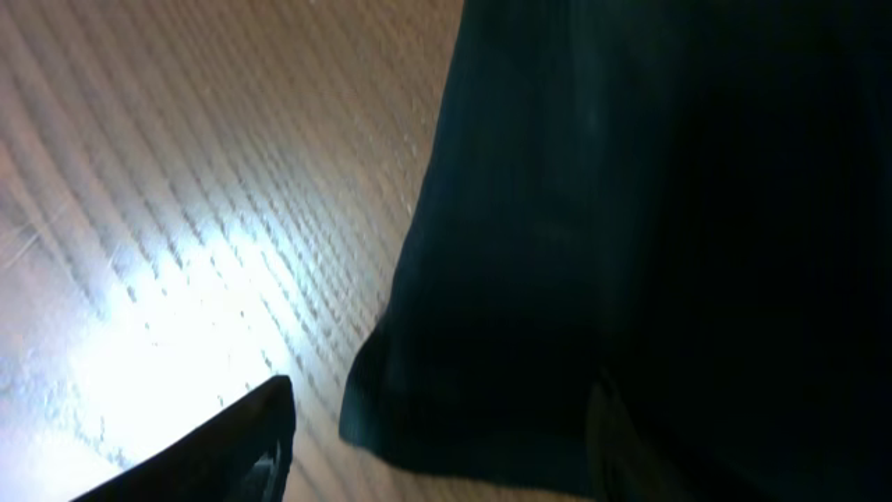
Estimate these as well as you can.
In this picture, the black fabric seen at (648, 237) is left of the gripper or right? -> right
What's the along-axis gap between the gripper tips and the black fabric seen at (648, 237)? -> about 1.6in
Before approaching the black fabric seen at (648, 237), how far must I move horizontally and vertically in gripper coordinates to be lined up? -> right by 2.2in, up by 0.9in
